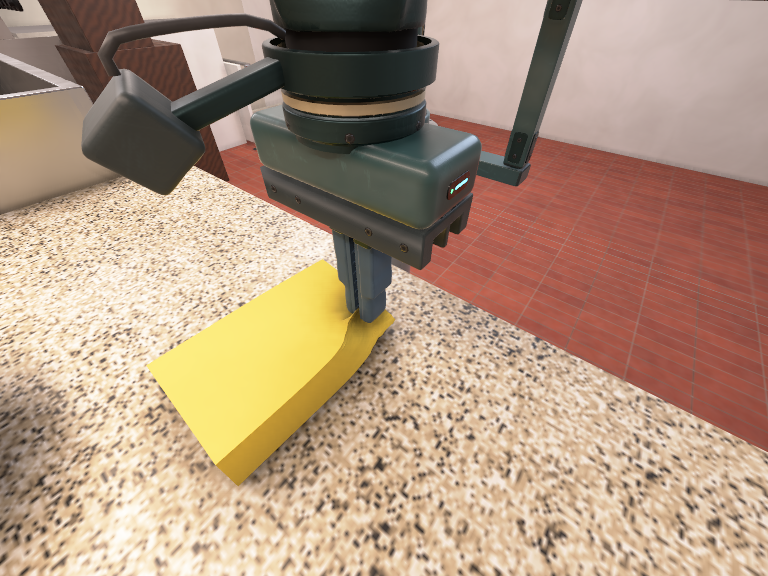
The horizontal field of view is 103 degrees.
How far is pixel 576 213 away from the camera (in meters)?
2.10

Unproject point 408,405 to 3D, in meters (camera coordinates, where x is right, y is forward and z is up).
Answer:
(0.016, 0.205, -0.078)

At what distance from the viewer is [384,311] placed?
0.786ft

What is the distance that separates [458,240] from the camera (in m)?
1.87

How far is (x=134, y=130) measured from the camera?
0.09 metres

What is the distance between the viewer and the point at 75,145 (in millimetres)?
396

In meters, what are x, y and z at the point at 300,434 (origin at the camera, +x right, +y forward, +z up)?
(-0.052, 0.191, -0.091)

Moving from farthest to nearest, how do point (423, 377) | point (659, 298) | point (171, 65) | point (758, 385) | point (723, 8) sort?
point (723, 8) > point (171, 65) > point (659, 298) > point (758, 385) > point (423, 377)

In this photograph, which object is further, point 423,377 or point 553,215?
point 553,215

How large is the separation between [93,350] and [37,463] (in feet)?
0.26

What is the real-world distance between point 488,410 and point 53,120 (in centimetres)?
57.4

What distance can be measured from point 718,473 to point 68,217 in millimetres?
632

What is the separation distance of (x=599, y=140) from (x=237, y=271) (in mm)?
3646

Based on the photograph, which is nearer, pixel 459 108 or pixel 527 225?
pixel 527 225

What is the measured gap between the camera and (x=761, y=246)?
1845 millimetres

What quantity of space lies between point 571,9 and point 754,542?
0.49 metres

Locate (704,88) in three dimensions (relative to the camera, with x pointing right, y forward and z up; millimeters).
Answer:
(2431, 2330, 1513)

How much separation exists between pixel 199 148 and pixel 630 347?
1.68 m

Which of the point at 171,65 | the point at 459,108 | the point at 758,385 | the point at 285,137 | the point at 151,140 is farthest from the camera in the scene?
the point at 459,108

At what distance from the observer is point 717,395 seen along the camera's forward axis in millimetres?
1165

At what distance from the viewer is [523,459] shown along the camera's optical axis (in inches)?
7.16

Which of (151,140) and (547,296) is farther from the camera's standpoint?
(547,296)

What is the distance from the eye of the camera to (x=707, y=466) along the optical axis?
0.590 feet
